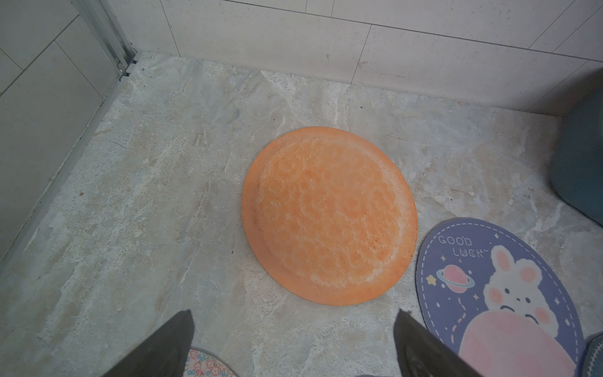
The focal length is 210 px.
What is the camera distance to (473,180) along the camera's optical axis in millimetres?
285

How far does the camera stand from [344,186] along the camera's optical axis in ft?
0.861

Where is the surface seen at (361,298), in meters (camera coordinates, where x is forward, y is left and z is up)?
(0.213, -0.066, -0.100)

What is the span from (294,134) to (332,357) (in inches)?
9.43

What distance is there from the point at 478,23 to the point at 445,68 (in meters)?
0.058

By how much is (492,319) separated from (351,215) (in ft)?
0.567

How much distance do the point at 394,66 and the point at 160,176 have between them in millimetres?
382

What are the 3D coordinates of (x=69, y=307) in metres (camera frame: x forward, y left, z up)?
(0.194, 0.209, -0.098)

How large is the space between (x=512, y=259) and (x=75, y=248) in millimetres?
479

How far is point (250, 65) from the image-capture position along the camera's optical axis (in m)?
0.351

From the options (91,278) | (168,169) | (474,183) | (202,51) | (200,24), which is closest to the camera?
(91,278)

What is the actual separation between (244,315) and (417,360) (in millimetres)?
167

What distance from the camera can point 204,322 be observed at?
197 mm

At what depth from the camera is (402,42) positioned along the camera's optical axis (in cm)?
32.1

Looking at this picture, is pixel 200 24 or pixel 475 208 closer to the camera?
pixel 475 208

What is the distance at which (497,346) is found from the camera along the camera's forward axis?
20.8 centimetres

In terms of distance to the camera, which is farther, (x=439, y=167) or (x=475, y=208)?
(x=439, y=167)

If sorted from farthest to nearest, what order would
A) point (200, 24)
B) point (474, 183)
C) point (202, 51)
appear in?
1. point (202, 51)
2. point (200, 24)
3. point (474, 183)

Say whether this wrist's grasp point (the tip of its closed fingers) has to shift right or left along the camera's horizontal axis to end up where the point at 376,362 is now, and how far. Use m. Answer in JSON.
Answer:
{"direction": "right", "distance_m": 0.075}

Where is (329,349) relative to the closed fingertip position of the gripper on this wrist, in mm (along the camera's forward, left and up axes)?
(102, -32, -86)

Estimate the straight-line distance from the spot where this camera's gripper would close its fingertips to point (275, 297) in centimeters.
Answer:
12.7

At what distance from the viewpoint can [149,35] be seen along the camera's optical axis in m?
0.335

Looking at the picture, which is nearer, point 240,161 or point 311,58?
point 240,161

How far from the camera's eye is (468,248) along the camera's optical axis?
0.808 ft

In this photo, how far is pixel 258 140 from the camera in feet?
0.942

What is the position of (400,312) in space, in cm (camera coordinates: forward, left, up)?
(8.9, -4.5, -4.7)

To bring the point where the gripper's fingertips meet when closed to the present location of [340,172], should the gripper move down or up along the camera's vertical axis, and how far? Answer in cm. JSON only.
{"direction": "up", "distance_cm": 7.6}
